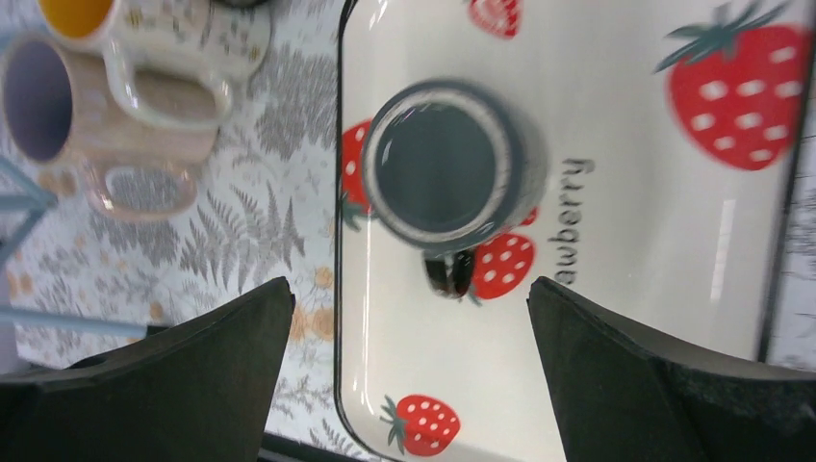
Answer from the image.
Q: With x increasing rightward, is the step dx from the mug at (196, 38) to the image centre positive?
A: Yes
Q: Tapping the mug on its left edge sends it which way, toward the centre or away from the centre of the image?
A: Toward the centre
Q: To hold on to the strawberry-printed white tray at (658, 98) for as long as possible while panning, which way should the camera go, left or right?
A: Right
